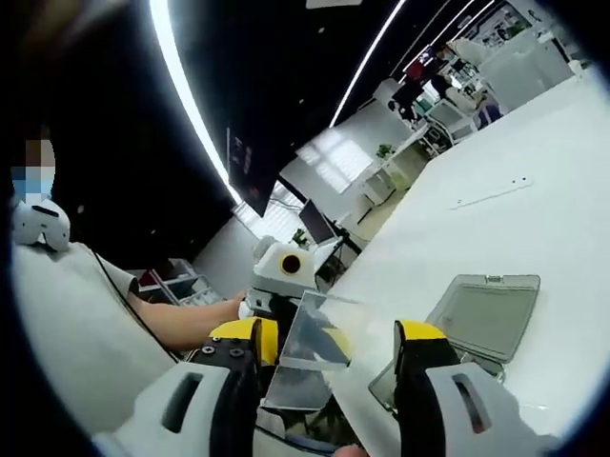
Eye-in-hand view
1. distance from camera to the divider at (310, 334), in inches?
roughly 4.2in
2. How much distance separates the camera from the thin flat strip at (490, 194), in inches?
roughly 14.6in
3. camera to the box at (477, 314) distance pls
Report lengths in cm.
roughly 19.8cm
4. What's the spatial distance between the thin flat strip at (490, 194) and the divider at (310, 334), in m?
roughly 0.534m
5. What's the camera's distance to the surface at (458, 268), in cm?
roughly 32.7cm
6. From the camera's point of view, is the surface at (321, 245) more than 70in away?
no
